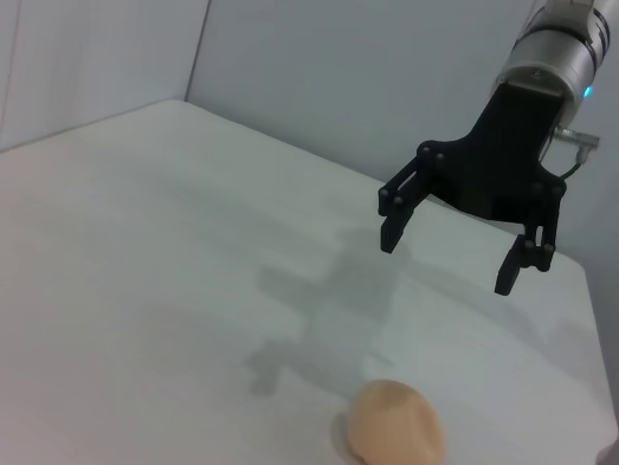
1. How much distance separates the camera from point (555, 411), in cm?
Along the camera's viewing axis, point (555, 411) is 60.3 centimeters out.
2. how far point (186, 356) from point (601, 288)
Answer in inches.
The distance from point (186, 356) to point (601, 288) is 25.0 inches.
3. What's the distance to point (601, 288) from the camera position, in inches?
The range from the camera to point (601, 288) is 36.9 inches.
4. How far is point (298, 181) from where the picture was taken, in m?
The camera is separated from point (298, 181) by 0.864 meters.
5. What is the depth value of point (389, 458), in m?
Measured from the camera, point (389, 458) is 0.451 meters away.
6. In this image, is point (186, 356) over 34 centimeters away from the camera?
Yep.
